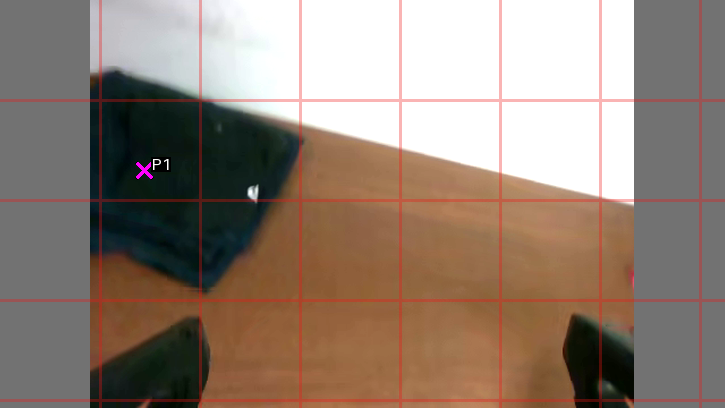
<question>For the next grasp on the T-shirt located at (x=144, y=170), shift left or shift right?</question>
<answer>Left</answer>
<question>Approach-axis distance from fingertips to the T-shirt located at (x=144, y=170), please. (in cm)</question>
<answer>31.2 cm</answer>
